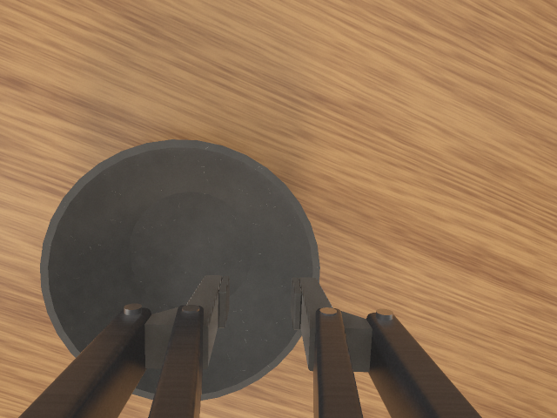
Q: How far from the camera would you say the bowl @ 176,239 is?
(a) 0.222 metres
(b) 0.393 metres
A: a
Q: distance the spot at pixel 511,391 and the bowl @ 176,239
(a) 0.427 metres
(b) 0.884 metres
(c) 0.207 metres
(d) 1.827 metres
A: c
Q: i need the depth for the spot at pixel 278,1
(a) 0.210 metres
(b) 0.356 metres
(c) 0.073 metres
(d) 0.124 metres
A: a
Q: Tell me if the spot at pixel 435,94 is nearer to the camera than 0.1 metres.
(a) No
(b) Yes
A: a
Q: how far the spot at pixel 72,152 from the spot at pixel 291,380
(a) 0.159 metres
(b) 0.264 metres
(c) 0.058 metres
(d) 0.096 metres
A: a
Q: How far off is the spot at pixel 291,380 from whoever took this picture?
(a) 0.397 metres
(b) 0.248 metres
A: b
Q: Do you think the spot at pixel 511,391 or the spot at pixel 227,195 is closer to the camera?
(a) the spot at pixel 227,195
(b) the spot at pixel 511,391
A: a
